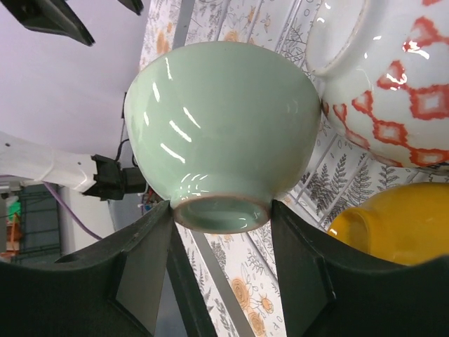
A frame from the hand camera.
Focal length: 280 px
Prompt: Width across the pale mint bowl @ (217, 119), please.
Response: 3.9 in.

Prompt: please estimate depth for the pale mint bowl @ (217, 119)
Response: 4.7 in.

